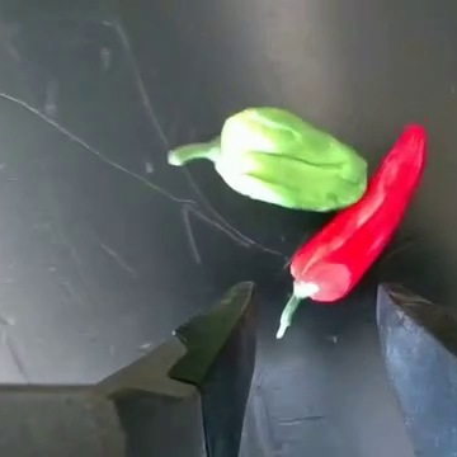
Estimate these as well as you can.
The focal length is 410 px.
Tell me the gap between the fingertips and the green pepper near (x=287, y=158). approximately 3.9 cm
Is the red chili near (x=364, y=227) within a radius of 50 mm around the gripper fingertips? yep
